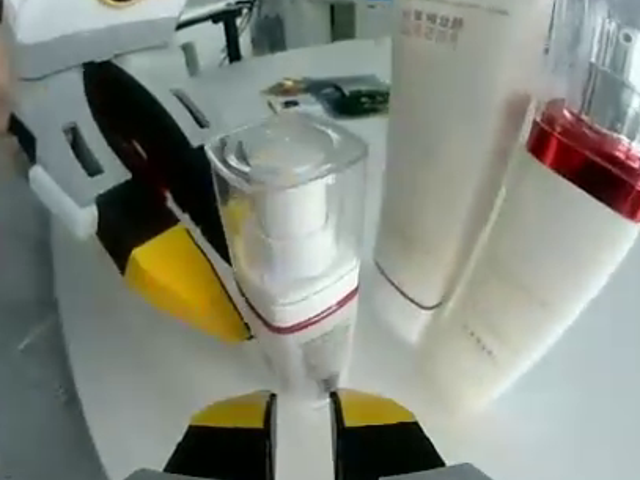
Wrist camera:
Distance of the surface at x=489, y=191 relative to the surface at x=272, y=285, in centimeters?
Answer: 6.7
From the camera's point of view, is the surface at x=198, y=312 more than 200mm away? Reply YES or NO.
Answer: NO
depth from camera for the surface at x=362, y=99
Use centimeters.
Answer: 39.9
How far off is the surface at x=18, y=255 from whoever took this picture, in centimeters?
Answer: 20.7
